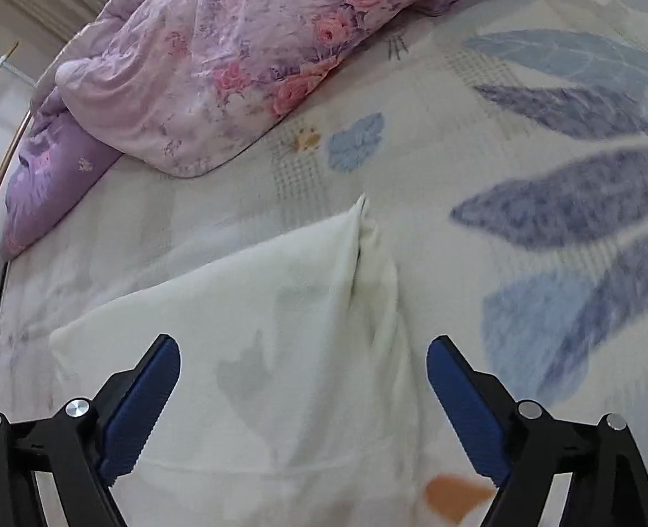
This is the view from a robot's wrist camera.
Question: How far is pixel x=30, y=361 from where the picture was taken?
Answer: About 0.50 m.

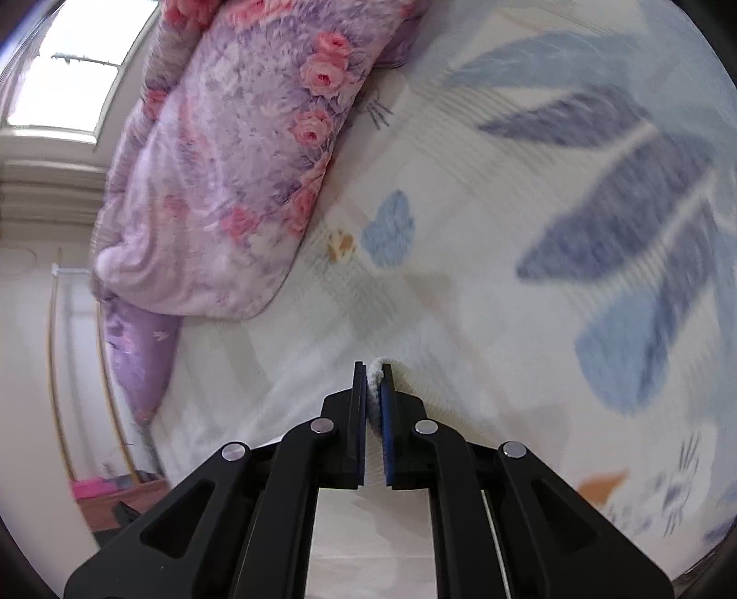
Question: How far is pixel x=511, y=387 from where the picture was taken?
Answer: About 0.19 m.

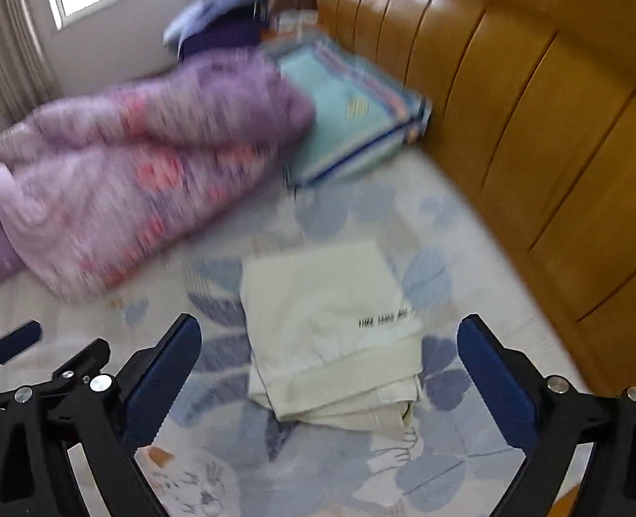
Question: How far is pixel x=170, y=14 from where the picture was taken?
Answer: About 1.84 m.

